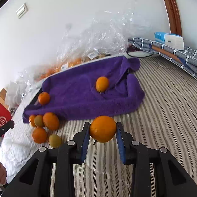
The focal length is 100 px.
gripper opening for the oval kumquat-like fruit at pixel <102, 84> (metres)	0.032
